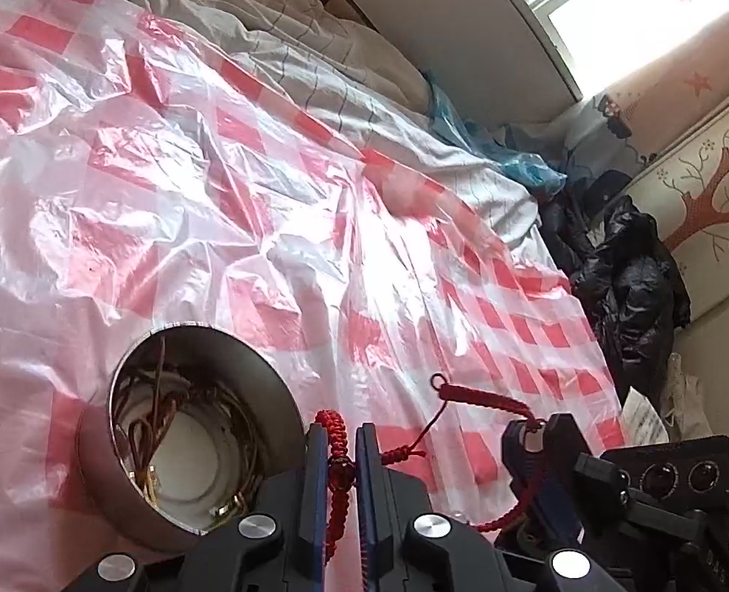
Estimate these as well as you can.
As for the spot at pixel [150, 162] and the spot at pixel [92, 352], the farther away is the spot at pixel [150, 162].
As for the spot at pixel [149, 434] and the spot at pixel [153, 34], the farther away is the spot at pixel [153, 34].
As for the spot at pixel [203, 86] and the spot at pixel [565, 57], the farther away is the spot at pixel [565, 57].
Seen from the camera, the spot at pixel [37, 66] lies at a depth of 24.4cm.
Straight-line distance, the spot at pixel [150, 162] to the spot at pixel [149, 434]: 20.8cm.
